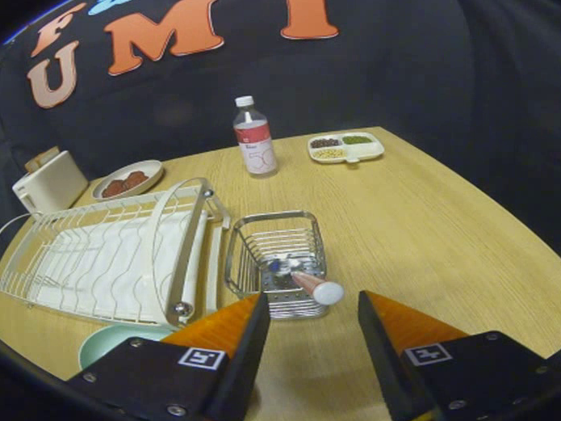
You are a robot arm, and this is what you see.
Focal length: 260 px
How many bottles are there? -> There is one bottle.
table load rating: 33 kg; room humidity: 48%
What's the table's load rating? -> 33 kg
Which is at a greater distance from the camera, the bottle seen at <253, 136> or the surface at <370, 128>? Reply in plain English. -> The surface at <370, 128> is further.
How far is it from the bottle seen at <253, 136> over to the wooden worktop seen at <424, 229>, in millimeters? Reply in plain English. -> They're about 320 mm apart.
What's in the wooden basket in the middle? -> It's metal, not wooden; it holds a pinkish object with a pale round end.
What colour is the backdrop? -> The backdrop is black.
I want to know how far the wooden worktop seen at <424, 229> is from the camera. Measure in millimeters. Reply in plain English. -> Estimated at 307 mm.
